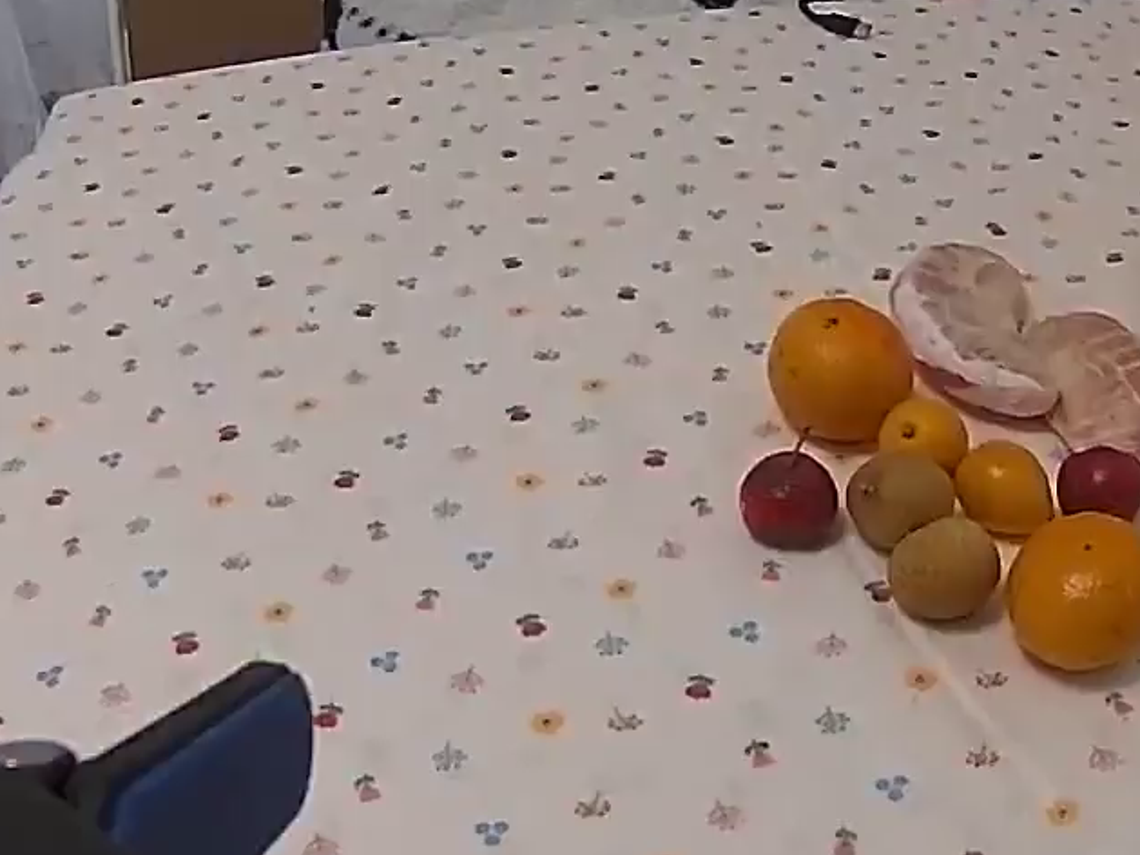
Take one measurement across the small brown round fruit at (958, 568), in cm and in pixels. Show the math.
Physical span: about 2.8 cm
Endpoints: (888, 568), (999, 568)
Span in pixels = 999 - 888 = 111 px
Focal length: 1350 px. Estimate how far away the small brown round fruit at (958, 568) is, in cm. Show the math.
Distance from the camera = focal length * physical span / span in pixels = 1350 * 2.8 / 111 = 34.1 cm
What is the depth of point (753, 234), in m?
0.498
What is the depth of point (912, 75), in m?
0.631
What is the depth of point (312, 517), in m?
0.362
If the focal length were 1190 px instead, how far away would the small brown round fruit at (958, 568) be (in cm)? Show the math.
Distance from the camera = focal length * physical span / span in pixels = 1190 * 2.8 / 111 = 30.0 cm
